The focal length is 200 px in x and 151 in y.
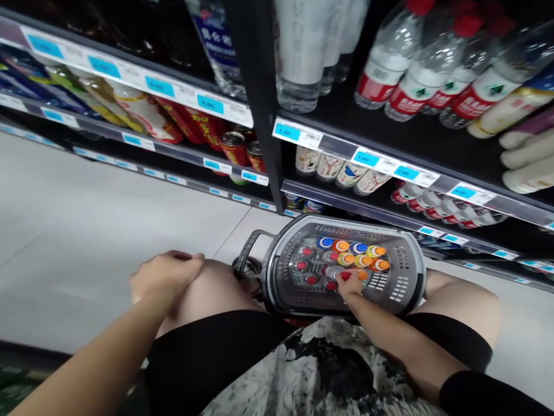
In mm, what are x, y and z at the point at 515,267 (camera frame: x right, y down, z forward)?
(1264, 440, 767)

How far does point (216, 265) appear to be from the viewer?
51.5 centimetres

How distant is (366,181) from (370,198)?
0.13m

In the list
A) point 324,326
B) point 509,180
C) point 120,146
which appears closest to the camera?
point 509,180

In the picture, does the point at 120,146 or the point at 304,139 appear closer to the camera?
the point at 304,139

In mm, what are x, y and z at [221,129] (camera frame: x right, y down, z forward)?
(-120, -251, 545)

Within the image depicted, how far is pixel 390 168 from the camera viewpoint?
0.31 m

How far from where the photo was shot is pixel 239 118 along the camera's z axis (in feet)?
1.17

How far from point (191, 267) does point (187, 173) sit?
685 mm

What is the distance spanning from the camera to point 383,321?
36.1cm

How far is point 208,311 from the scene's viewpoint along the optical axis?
0.43 metres

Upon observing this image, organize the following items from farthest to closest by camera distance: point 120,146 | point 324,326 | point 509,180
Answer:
point 120,146 > point 324,326 > point 509,180

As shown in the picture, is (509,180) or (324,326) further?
(324,326)

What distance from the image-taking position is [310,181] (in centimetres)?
61.7

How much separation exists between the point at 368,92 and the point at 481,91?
0.601 feet

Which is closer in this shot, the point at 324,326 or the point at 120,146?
the point at 324,326

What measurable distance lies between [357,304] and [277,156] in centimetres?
49.1

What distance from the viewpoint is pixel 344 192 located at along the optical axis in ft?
1.95

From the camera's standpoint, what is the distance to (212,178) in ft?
3.23

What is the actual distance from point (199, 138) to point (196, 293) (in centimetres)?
48.2

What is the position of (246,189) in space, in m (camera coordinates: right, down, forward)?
(-0.115, -0.109, 0.964)

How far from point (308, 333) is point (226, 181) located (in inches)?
31.04

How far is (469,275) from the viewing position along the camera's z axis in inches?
33.15
